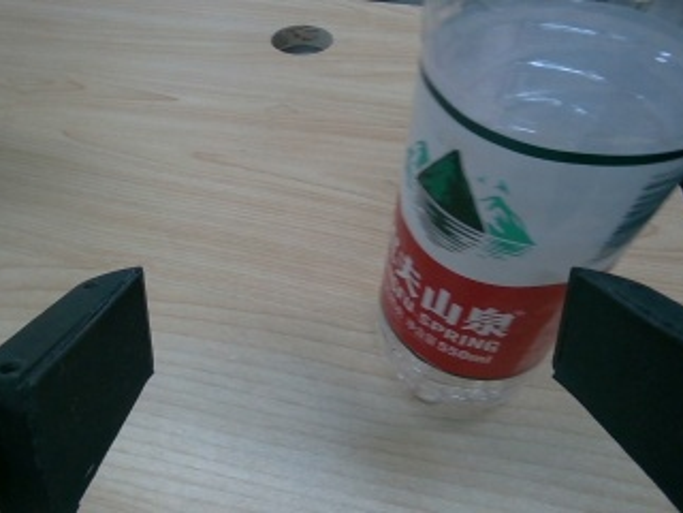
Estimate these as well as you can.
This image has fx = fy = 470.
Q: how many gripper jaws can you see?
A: two jaws
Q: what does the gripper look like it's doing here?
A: It looks like the open gripper is lining up to grasp a bottle on the table.
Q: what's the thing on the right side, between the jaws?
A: It's a clear plastic water bottle with a red and white label.
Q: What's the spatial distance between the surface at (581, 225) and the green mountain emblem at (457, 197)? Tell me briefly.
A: They're about 1.0 in apart.
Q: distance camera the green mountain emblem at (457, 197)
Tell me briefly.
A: Approximately 4.1 in.
